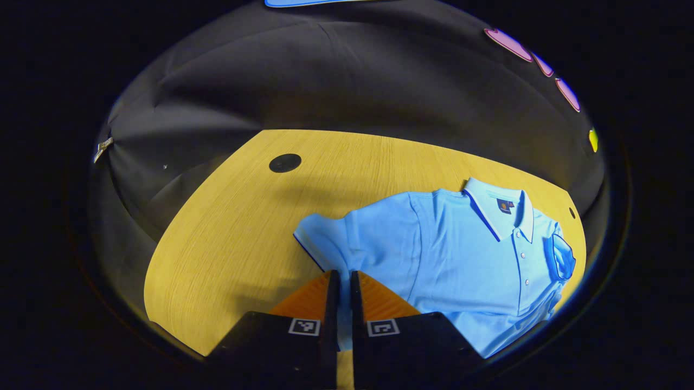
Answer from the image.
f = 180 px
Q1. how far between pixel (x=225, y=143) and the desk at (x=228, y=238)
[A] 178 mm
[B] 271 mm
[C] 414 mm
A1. B

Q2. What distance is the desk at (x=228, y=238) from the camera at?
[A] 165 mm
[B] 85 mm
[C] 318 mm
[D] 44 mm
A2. A

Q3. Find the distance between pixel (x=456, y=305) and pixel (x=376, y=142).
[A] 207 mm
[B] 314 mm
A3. B

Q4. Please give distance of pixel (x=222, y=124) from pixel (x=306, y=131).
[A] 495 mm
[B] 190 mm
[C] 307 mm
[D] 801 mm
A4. B

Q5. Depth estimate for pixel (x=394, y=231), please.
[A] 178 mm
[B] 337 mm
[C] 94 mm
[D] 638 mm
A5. A

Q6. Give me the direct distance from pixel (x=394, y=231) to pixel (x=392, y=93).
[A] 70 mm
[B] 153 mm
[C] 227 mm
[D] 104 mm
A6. C

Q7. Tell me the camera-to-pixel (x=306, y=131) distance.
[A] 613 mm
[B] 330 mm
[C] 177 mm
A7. B

